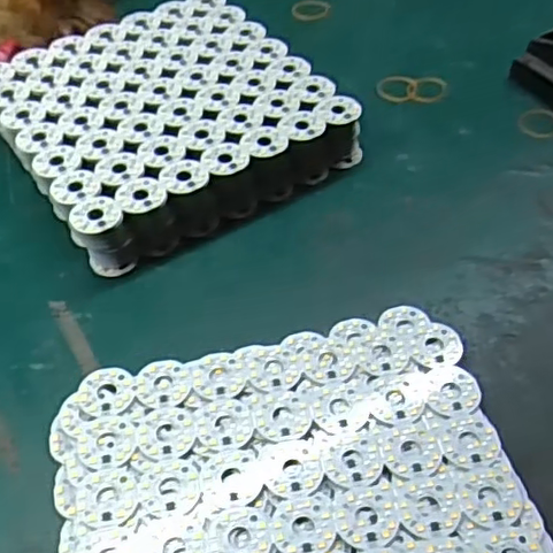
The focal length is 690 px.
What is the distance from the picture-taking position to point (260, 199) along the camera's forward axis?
1.596ft

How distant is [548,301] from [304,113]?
20.8cm

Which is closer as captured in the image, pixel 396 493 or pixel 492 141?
pixel 396 493

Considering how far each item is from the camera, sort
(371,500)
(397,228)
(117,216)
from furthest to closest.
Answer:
(397,228) > (117,216) > (371,500)

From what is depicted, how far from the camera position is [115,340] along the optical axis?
411 millimetres

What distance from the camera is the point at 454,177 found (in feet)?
1.68

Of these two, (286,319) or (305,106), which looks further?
(305,106)

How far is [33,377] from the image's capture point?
0.39m

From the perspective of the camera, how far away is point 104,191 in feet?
1.45

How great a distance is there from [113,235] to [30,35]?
0.27 meters

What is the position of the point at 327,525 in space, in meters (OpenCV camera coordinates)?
(0.024, 0.119, 0.321)

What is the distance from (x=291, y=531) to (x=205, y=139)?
26.9cm

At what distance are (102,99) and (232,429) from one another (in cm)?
27.5

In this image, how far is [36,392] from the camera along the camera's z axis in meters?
0.39

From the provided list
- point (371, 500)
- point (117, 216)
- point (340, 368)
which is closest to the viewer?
point (371, 500)

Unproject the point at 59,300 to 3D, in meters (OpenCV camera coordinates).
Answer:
(-0.136, 0.016, 0.433)

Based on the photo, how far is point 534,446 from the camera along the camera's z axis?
35.6 cm

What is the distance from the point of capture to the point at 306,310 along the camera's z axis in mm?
418

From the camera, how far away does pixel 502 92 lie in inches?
22.21

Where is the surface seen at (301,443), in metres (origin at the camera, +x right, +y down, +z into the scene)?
(0.013, 0.086, 0.350)

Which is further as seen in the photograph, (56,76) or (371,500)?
(56,76)

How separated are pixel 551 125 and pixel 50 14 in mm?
418

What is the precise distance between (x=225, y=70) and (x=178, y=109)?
57mm
